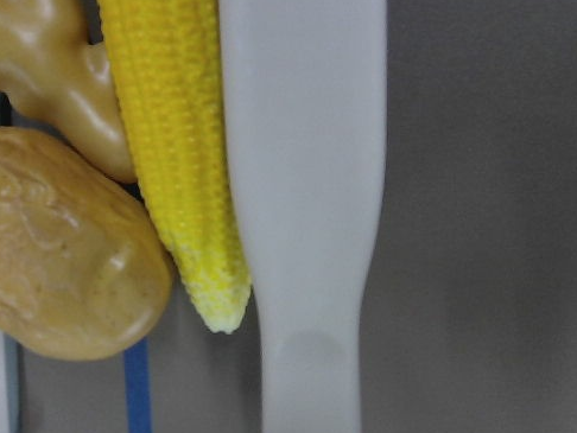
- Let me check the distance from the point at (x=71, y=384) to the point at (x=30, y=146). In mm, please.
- approx 103mm
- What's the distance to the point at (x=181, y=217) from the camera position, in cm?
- Estimated at 15.4cm.
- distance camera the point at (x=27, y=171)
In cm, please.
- Somewhere near 15.9cm.
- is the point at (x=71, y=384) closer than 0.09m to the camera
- no
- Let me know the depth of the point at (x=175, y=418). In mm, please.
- The camera is 211mm from the point at (x=175, y=418).
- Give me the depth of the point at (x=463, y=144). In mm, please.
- That's 181mm.
